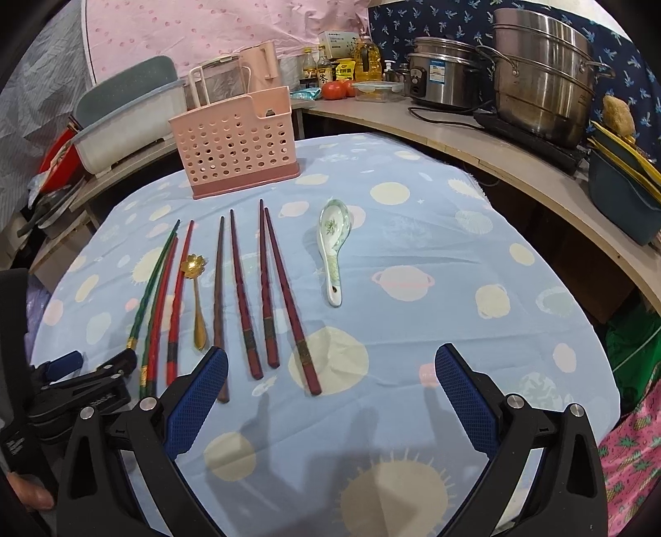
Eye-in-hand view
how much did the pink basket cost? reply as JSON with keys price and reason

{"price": null, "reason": "can't tell the cost from a photo"}

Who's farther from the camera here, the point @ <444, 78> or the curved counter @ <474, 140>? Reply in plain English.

Farther: the point @ <444, 78>

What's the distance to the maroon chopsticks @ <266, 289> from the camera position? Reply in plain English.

21.1 centimeters from the camera.

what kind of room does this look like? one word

Kitchen

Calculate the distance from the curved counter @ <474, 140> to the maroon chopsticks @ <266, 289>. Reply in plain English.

roughly 50.0 centimeters

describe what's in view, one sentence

Chopsticks, a gold-coloured spoon and a white and green spoon lie on a light blue patterned cloth, with a pink basket, metal pots and other kitchen items behind and black gripper parts in the foreground.

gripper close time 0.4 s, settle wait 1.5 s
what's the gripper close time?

0.4 s

